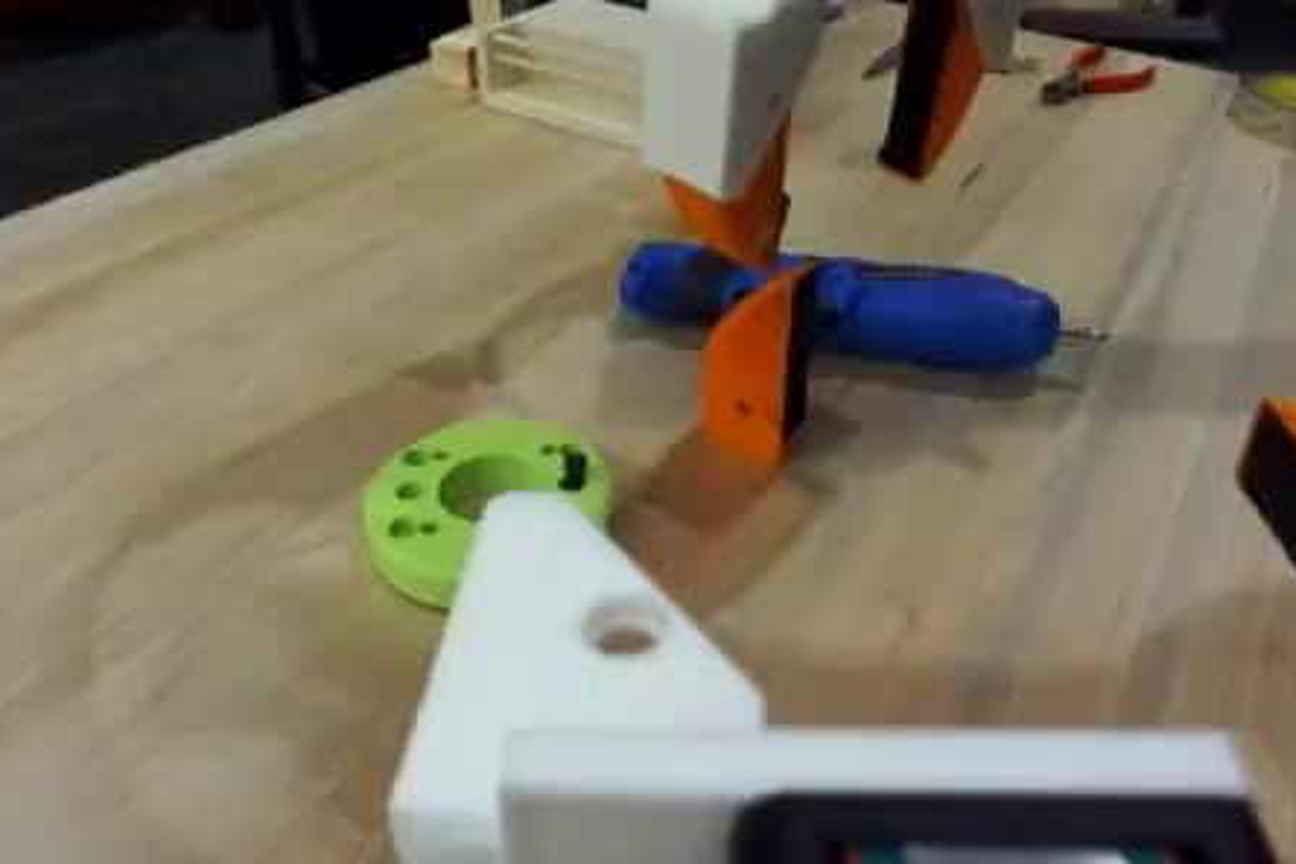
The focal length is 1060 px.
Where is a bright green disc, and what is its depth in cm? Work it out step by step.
Location: (486, 456)
Opposite edges: (371, 554), (587, 445)
Size in the image = √((587 - 371)² + (554 - 445)²) = 242 px
True size ≈ 8.7 cm
Depth = focal length · true size / size in the image = 1060 · 8.7 / 242 = 38.1 cm
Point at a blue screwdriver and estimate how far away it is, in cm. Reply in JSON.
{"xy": [915, 313], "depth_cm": 47.9}
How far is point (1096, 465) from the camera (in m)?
0.450
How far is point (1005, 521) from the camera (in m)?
0.417
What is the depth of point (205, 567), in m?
0.373
